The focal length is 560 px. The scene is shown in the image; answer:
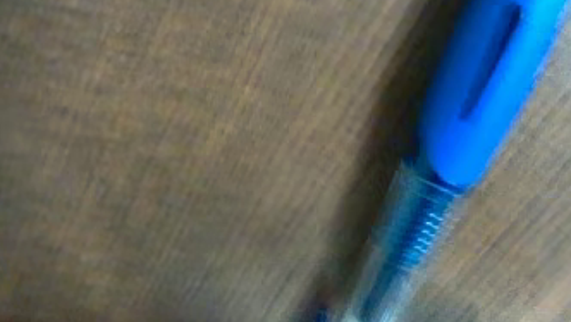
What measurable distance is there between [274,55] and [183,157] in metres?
0.023

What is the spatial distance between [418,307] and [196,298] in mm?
42

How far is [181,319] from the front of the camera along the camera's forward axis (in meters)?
0.108

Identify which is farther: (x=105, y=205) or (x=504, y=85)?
(x=105, y=205)

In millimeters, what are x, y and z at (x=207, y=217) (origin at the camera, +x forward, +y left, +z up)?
(98, 13, -10)

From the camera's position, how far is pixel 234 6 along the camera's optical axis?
82mm

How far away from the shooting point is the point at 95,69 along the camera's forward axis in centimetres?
8.8

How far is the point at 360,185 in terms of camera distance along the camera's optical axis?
0.307 feet

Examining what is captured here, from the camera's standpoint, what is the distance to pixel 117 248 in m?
0.102

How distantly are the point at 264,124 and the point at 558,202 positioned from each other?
0.052 m

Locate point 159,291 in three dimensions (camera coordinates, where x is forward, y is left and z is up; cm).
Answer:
(10.6, 2.4, -2.5)

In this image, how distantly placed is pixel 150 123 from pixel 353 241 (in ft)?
0.132

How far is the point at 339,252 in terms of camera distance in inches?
3.92

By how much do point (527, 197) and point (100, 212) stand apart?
0.074 m

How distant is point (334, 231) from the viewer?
0.321ft

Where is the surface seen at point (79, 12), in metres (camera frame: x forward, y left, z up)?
(0.084, 0.030, 0.022)

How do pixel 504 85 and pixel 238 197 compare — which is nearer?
pixel 504 85

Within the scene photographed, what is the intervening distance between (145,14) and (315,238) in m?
0.046

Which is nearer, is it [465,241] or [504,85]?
[504,85]

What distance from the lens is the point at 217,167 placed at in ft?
0.308

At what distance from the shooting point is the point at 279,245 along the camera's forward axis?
10.0 centimetres
